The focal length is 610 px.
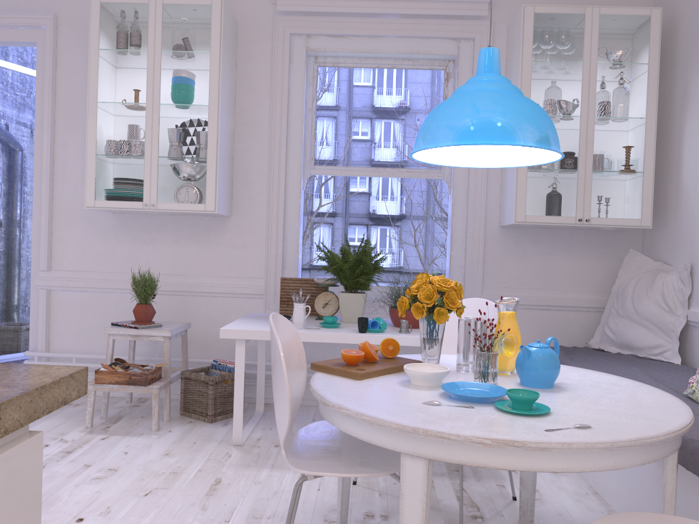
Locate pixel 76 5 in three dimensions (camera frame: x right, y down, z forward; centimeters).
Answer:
(-185, -174, 409)

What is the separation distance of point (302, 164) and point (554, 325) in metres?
2.00

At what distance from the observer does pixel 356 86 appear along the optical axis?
13.7 ft

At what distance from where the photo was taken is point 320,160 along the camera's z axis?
4.21 metres

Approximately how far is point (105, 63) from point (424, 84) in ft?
6.76

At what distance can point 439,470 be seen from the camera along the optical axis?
291cm

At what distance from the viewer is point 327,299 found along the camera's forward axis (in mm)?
3622

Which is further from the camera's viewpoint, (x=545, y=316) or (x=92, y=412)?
(x=545, y=316)

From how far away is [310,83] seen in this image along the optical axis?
418cm

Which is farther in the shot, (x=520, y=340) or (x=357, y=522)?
(x=357, y=522)

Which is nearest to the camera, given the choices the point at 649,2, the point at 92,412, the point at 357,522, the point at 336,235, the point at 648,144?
the point at 357,522

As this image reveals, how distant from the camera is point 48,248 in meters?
4.09

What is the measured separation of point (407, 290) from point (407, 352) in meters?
1.94

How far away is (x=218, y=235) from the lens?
409cm

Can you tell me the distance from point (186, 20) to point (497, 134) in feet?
8.04

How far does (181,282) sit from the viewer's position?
4089 millimetres

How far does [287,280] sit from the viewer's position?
148 inches

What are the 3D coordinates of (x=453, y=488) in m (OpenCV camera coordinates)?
(0.46, 1.01, 2.69)

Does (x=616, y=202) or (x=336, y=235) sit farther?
(x=336, y=235)

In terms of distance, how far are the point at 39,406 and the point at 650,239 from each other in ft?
12.7

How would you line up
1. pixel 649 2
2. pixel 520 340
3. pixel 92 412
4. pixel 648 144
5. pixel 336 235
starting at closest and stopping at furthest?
pixel 520 340, pixel 92 412, pixel 648 144, pixel 649 2, pixel 336 235

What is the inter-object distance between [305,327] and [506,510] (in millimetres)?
1348

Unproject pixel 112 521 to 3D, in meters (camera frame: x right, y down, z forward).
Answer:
(-0.88, 0.97, 2.25)
